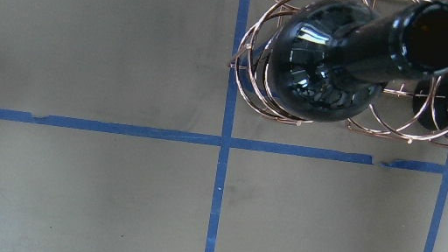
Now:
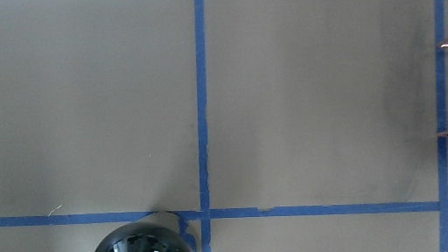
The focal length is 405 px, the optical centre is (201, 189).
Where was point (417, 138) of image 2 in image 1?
[209, 66]
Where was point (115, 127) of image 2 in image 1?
out of view
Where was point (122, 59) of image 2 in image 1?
out of view
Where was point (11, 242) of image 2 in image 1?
out of view
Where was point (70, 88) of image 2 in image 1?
out of view
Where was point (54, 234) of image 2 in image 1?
out of view
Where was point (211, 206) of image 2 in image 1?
out of view
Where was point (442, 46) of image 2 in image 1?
out of view
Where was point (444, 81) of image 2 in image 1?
[246, 9]
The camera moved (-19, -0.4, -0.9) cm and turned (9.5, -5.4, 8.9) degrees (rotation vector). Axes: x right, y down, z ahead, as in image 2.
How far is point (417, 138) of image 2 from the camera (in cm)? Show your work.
Same point in image 1: (209, 66)
Lens distortion: small
With the camera's turn undone = (209, 66) rotated by (-9.5, 5.4, -8.9) degrees = (233, 133)
Disparity in x = 233 - 417 = -184 px
Pixels from centre = 233 - 201 = 32 px
Depth = (focal length * move right - pixels from centre * move ahead) / disparity = (405 * (-19) - 32 * (-0.9)) / (-184) = (-7695 - (-28.8)) / (-184) = -7666.2 / (-184) = 41.7 cm
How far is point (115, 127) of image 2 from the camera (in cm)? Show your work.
Same point in image 1: out of view, so can't triangulate
Estimated depth: about 42.0 cm
